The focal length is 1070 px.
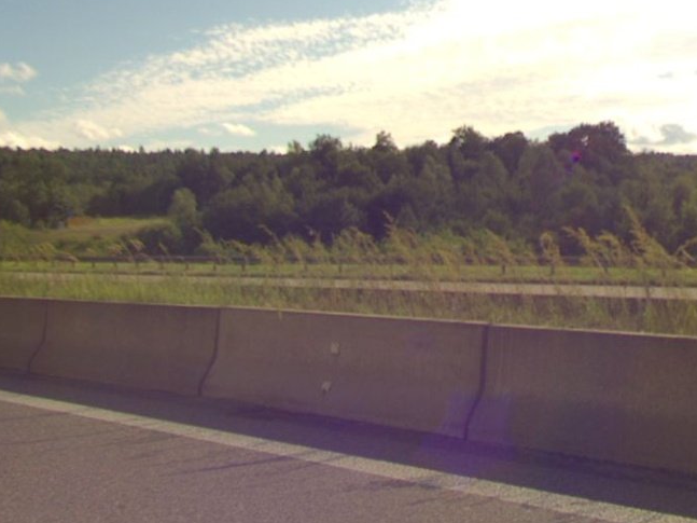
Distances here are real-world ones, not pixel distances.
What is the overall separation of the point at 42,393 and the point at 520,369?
5524mm

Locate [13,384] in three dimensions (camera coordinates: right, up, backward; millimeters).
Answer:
(-3507, -1263, -12149)

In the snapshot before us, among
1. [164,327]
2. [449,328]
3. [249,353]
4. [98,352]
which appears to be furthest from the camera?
[98,352]

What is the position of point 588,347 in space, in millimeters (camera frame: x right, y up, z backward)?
(1692, -590, -7404)

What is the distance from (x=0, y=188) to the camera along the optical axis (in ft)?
148

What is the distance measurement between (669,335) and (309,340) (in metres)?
3.71

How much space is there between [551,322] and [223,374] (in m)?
3.37

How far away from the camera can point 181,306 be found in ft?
36.9

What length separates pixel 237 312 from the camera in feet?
34.5

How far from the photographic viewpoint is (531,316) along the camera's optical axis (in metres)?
9.37

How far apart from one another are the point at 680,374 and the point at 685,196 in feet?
231

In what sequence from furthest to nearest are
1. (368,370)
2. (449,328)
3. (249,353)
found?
(249,353)
(368,370)
(449,328)

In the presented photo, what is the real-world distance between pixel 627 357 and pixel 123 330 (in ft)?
21.2

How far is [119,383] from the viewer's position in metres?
11.7

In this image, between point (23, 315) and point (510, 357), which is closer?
point (510, 357)

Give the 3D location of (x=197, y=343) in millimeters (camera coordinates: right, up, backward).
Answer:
(-1441, -779, -10951)

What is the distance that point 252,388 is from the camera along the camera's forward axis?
398 inches

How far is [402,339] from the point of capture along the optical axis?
8788 mm

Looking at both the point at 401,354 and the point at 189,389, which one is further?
the point at 189,389

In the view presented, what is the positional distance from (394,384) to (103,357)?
4.56 meters

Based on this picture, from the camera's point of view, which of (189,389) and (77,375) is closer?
(189,389)

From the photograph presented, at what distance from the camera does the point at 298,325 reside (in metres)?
9.83

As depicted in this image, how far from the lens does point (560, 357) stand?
7.59 m
